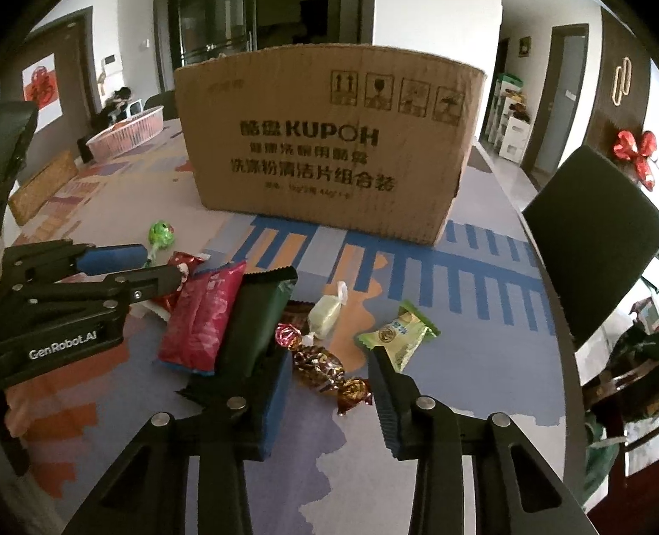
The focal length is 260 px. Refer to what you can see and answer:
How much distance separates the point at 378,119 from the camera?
14.5 cm

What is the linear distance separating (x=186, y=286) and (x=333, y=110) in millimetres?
153

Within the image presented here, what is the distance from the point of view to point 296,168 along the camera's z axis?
0.19 metres

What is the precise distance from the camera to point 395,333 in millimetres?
141

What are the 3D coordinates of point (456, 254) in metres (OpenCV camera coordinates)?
(0.110, -0.012, 0.209)

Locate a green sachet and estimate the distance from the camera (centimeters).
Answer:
(396, 335), 14.1 centimeters

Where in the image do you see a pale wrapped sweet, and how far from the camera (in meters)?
(324,318), 0.146 meters

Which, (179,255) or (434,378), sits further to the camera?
(179,255)

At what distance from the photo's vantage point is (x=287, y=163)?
188 millimetres

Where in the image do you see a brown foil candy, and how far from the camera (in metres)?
[318,364], 0.122 metres

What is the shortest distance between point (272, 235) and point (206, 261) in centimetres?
6.1

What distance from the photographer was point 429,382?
0.437ft

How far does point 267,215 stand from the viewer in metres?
0.24

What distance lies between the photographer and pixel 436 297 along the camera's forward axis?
0.579ft

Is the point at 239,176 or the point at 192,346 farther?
the point at 239,176

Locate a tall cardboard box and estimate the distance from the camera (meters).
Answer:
(326,152), 0.173 meters

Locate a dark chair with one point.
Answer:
(598, 237)

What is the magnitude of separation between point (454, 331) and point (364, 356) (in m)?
0.06

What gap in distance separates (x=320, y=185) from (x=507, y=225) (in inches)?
8.50

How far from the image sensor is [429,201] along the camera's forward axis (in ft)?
0.58

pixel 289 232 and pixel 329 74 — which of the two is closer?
pixel 329 74

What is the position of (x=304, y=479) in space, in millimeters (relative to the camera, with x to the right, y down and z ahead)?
(-13, 103, 96)
